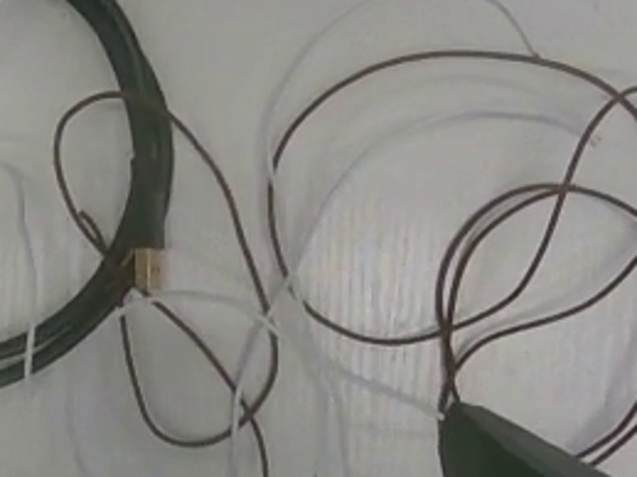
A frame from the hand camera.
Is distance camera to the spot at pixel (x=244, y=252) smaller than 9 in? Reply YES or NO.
NO.
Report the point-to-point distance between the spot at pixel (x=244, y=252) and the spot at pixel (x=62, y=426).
The distance is about 3.1 in.
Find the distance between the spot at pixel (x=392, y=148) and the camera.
Maybe 12.1 in.
